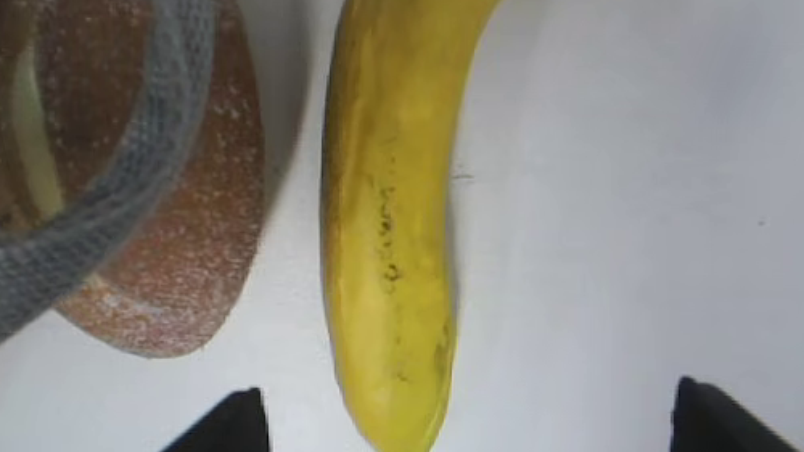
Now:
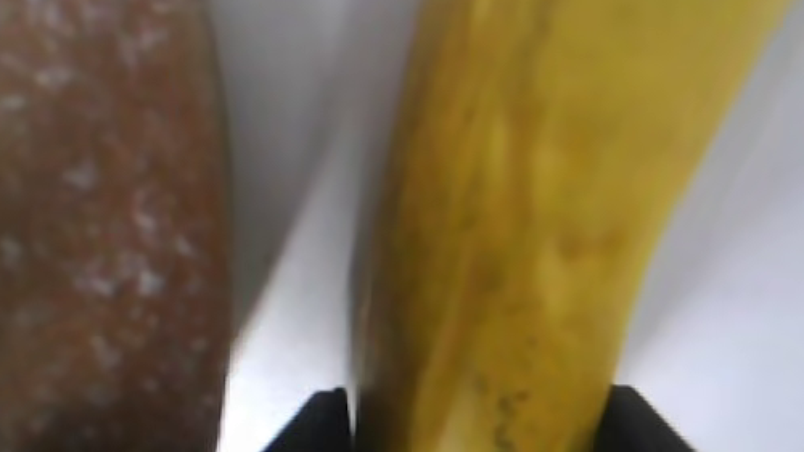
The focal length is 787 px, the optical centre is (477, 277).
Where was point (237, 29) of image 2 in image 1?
[255, 56]
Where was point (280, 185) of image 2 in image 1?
[279, 133]
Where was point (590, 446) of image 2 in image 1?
[437, 233]
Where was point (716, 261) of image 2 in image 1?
[511, 159]
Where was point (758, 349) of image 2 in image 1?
[544, 209]
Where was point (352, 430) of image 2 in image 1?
on the gripper
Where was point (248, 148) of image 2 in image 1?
[262, 115]
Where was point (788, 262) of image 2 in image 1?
[550, 157]
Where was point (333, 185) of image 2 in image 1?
[306, 131]
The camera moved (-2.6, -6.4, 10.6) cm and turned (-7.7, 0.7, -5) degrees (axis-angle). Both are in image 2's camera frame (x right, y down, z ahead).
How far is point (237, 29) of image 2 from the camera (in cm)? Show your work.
Match in image 1: (255, 56)
Lens distortion: small
With the camera's turn undone = (255, 56) rotated by (7.7, -0.7, 5) degrees = (259, -85)
Disparity in y = -85 − 29 = -114 px
Pixels from centre = -85 − 277 = -362 px
Depth = (focal length × move down − pixels from centre × move ahead) / disparity = (787 × (-6.4) − (-362) × 10.6) / (-114) = (-5036.8 − (-3837.2)) / (-114) = -1199.6 / (-114) = 10.5 cm
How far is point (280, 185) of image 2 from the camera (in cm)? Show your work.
Match in image 1: (279, 133)
Lens distortion: small
With the camera's turn undone = (279, 133) rotated by (7.7, -0.7, 5) degrees = (280, 2)
Disparity in y = 2 − 185 = -183 px
Pixels from centre = 2 − 277 = -275 px
Depth = (focal length × move down − pixels from centre × move ahead) / disparity = (787 × (-6.4) − (-275) × 10.6) / (-183) = (-5036.8 − (-2915)) / (-183) = -2121.8 / (-183) = 11.6 cm
